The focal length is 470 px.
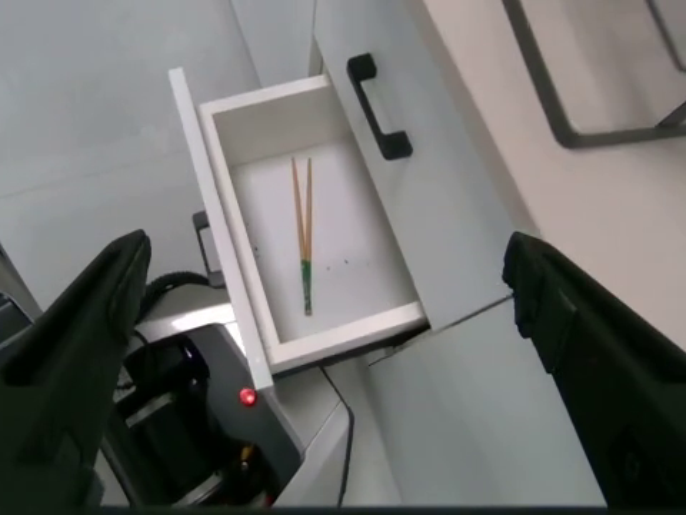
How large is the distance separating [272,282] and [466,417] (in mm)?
315

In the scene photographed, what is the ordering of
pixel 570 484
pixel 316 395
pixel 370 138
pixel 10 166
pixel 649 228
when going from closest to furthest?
pixel 649 228 → pixel 570 484 → pixel 370 138 → pixel 316 395 → pixel 10 166

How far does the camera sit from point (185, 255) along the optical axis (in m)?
1.02

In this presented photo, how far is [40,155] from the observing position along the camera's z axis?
1.06 metres

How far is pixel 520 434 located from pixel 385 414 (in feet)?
1.51

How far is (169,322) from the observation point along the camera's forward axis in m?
0.74

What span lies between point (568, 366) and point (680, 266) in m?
0.18

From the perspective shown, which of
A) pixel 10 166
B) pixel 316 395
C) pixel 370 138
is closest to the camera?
pixel 370 138

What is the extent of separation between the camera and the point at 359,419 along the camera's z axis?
904 millimetres

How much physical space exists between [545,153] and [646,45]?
0.308 feet

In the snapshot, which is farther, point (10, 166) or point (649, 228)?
point (10, 166)

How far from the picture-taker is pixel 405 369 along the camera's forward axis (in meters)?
0.58

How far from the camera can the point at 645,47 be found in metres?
0.27

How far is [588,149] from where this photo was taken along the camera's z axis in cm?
24.9

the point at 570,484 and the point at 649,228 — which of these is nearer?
the point at 649,228

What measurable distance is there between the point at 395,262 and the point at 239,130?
10.93 inches

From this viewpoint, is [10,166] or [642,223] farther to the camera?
[10,166]

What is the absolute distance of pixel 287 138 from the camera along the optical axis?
66.5 centimetres

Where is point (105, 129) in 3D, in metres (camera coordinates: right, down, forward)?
(-0.587, -0.315, 1.090)

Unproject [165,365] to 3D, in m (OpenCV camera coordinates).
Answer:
(-0.299, 0.181, 0.752)

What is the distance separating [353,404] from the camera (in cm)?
90.6

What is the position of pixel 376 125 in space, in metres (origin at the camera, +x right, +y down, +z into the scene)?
(0.026, -0.111, 0.397)

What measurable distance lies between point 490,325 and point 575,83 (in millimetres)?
166
